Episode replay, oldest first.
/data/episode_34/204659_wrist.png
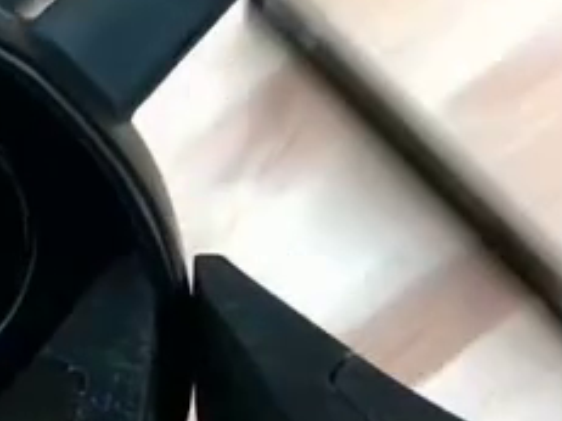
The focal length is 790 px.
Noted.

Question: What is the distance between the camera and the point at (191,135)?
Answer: 13.1 inches

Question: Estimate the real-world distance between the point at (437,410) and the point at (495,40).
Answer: 10.6 inches

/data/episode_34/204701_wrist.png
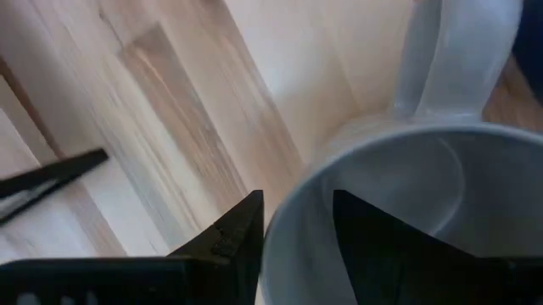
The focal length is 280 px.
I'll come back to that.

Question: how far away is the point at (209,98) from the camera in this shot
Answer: 7.7 inches

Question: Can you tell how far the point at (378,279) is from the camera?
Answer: 2.8 inches

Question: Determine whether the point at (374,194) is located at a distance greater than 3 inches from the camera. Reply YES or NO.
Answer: YES

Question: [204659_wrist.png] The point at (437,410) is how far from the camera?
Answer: 2.8 inches

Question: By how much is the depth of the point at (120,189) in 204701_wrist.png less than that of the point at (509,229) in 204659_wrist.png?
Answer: 2.9 inches

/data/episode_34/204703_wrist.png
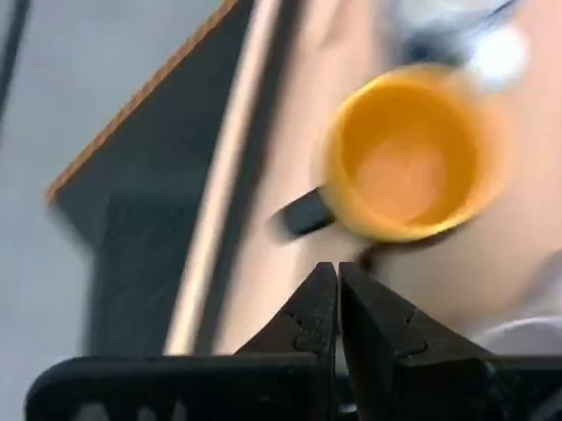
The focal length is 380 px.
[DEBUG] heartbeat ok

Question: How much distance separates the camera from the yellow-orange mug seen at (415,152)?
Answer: 7.5 inches

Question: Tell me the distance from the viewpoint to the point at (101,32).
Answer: 57.3 inches

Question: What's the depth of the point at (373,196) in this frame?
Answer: 7.3 inches

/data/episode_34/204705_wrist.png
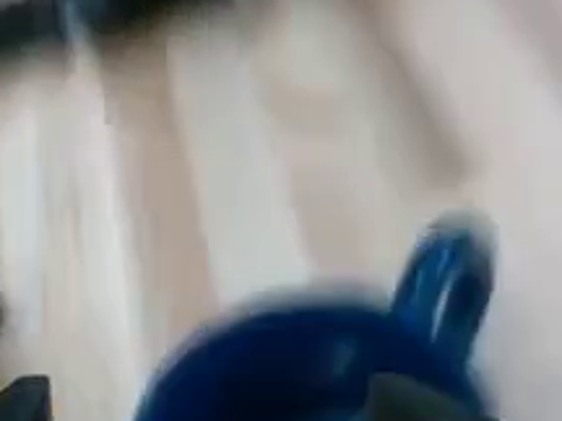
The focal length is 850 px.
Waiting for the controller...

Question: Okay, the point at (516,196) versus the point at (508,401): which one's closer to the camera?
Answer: The point at (508,401)

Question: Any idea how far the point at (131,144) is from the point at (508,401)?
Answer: 9.7 inches

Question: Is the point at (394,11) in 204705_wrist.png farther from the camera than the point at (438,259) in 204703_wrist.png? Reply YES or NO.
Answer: YES

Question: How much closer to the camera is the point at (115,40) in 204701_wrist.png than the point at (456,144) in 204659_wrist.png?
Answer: 4.4 inches

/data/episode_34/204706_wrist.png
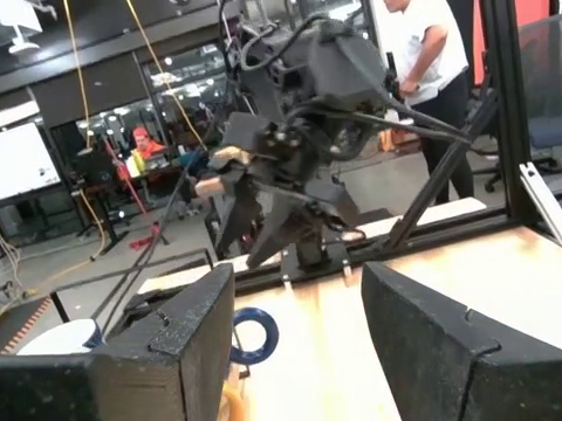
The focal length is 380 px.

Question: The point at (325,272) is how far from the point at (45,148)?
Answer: 189.1 inches

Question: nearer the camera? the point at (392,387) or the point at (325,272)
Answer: The point at (392,387)

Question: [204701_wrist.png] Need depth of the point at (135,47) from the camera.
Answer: 7.7 inches

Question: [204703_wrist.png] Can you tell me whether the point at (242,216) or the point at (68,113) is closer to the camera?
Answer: The point at (242,216)

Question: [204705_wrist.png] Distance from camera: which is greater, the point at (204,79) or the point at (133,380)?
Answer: The point at (204,79)

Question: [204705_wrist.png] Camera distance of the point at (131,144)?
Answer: 18.7 inches

